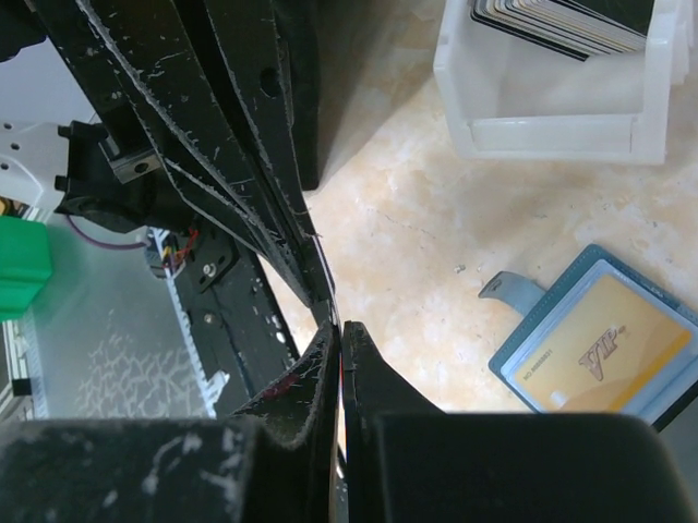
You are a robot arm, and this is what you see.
> Please identify which of the point at (63, 298) and the point at (680, 85) is nearest the camera.
A: the point at (680, 85) B: the point at (63, 298)
A: the point at (680, 85)
> Estimate how far the point at (620, 255) lies from the point at (680, 85) in the physical scene.
A: 103mm B: 155mm
A: 103mm
> Distance of the point at (101, 191) from the lens?
A: 836mm B: 422mm
B: 422mm
